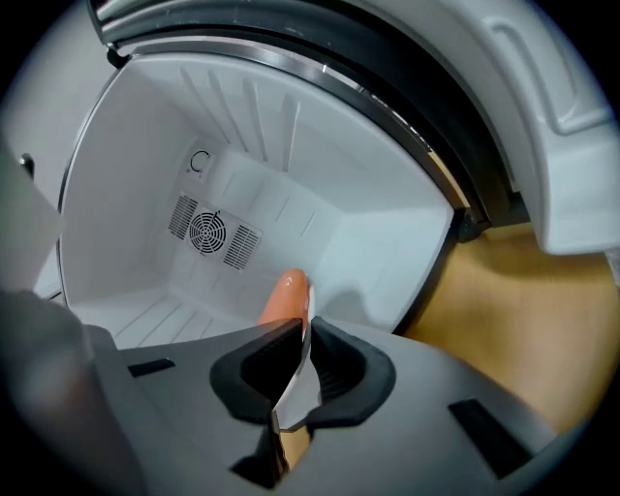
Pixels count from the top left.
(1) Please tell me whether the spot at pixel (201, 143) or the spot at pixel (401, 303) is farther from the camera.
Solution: spot at pixel (201, 143)
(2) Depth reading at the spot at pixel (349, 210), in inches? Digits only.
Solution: 10.6
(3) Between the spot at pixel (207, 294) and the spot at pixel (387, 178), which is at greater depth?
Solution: spot at pixel (207, 294)
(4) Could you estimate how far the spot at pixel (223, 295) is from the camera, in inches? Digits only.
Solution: 11.2
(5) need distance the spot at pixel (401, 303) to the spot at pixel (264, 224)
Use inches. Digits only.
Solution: 10.1
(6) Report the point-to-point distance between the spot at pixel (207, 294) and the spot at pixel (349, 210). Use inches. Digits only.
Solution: 13.7
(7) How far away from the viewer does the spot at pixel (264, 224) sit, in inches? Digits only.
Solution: 11.0
